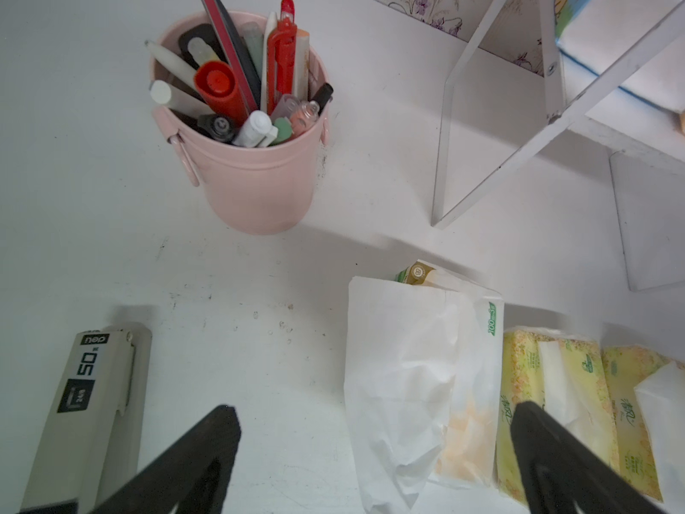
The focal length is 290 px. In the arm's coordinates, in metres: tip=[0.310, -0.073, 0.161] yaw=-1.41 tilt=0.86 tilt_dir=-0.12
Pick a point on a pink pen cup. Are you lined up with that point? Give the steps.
Pink pen cup: pixel (259, 183)
Spot straight below the gripper: (321, 387)
Gap right in the image ≈ -0.055 m
Gap up in the image ≈ 0.115 m
Image right, in the arm's axes = (cos(yaw), sin(yaw)) = (cos(-1.41), sin(-1.41)) = (0.160, -0.987)
Image up, in the arm's axes = (-sin(yaw), cos(yaw)) = (0.987, 0.160)
Move = gap right * image right + gap up * image up = -0.055 * (0.160, -0.987) + 0.115 * (0.987, 0.160) = (0.105, 0.073) m
Goal = tip + move = (0.310, -0.073) + (0.105, 0.073) = (0.415, 0.000) m
Length of the move = sqrt(0.105^2 + 0.073^2) = 0.128 m
Lined up (within 0.02 m)? 0.128 >= 0.02, so no
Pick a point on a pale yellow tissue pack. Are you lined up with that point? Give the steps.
Pale yellow tissue pack: pixel (629, 363)
Spot straight below the gripper: (321, 387)
Gap right in the image ≈ 0.307 m
Gap up in the image ≈ 0.016 m
Image right, in the arm's axes = (cos(yaw), sin(yaw)) = (cos(-1.41), sin(-1.41)) = (0.160, -0.987)
Image up, in the arm's axes = (-sin(yaw), cos(yaw)) = (0.987, 0.160)
Move = gap right * image right + gap up * image up = 0.307 * (0.160, -0.987) + 0.016 * (0.987, 0.160) = (0.065, -0.300) m
Goal = tip + move = (0.310, -0.073) + (0.065, -0.300) = (0.375, -0.373) m
Length of the move = sqrt(0.065^2 + (-0.300)^2) = 0.307 m
Lined up (within 0.02 m)? 0.307 >= 0.02, so no
